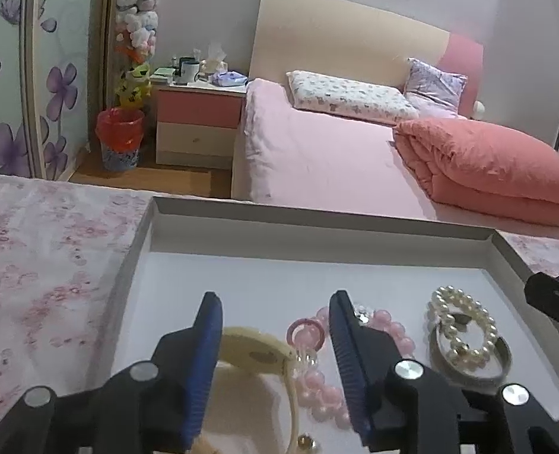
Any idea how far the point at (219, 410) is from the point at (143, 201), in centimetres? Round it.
around 21cm

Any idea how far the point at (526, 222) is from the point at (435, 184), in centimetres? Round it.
around 43cm

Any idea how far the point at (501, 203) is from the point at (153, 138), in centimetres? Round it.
around 174cm

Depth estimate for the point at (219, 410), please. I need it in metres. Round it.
around 0.17m

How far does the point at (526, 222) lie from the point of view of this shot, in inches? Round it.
around 46in

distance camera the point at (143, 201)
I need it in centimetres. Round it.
around 32cm

